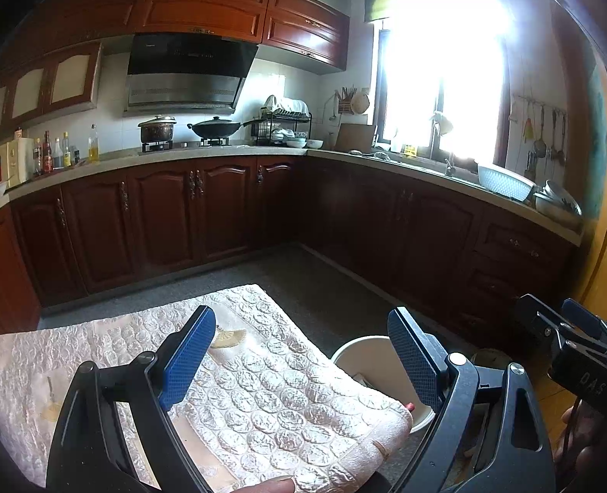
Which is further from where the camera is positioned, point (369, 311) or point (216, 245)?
point (216, 245)

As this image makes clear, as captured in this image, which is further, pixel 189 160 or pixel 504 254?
pixel 189 160

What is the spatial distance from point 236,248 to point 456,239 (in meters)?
1.327

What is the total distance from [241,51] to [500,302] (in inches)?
86.12

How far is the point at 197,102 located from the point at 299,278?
58.66 inches

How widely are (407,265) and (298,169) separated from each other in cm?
99.1

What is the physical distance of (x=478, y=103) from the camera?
1148 mm

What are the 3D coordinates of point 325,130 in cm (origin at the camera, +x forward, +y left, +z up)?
(214.8, -21.3, 113.7)

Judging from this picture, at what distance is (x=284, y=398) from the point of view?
0.949ft

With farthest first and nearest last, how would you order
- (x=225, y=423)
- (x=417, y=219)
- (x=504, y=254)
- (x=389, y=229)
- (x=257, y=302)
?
(x=389, y=229) > (x=417, y=219) > (x=504, y=254) > (x=257, y=302) > (x=225, y=423)

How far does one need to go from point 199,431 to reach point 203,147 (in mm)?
1354

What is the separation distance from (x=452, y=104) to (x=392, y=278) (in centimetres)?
139.4

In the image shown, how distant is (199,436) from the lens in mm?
212

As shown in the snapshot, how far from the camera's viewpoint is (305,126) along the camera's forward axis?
1982 mm

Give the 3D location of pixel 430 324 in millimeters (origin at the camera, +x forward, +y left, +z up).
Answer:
(1169, -721, -441)

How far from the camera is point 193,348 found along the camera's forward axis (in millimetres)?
85

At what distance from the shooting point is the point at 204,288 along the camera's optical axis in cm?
133.3

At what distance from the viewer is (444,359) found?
70 mm

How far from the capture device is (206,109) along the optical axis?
4.948ft

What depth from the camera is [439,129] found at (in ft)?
3.948

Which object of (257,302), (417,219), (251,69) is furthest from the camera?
(251,69)

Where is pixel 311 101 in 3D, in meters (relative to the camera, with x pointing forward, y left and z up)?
(2.100, -0.076, 1.457)

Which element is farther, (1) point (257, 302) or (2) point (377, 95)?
(2) point (377, 95)
